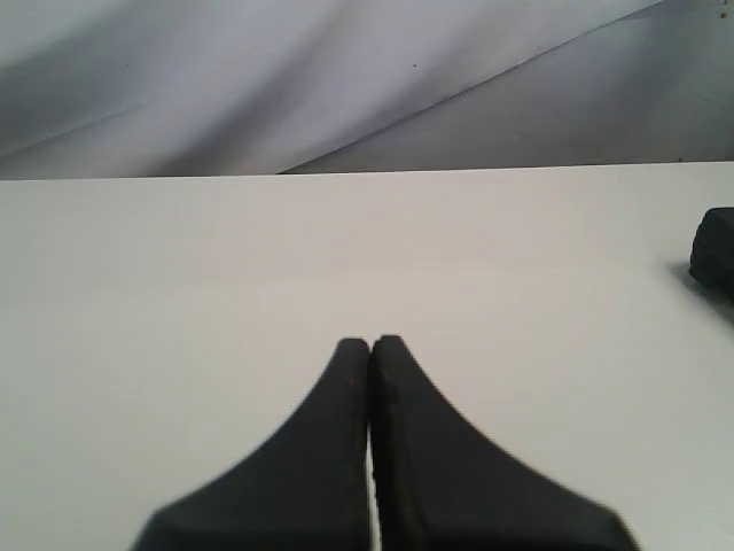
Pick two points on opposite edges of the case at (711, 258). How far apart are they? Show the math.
Physical size ~ 6.6 cm
Opposite edges: (711, 209), (711, 289)
Apparent size = 289 - 209 = 80 px
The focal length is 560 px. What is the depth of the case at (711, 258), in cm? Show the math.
Depth = focal length * physical size / apparent size = 560 * 6.6 / 80 = 46.2 cm
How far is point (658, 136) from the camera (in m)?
1.011
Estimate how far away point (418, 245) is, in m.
0.542
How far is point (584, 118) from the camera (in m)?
0.980
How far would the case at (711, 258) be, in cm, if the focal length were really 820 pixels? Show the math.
Depth = focal length * physical size / apparent size = 820 * 6.6 / 80 = 67.7 cm
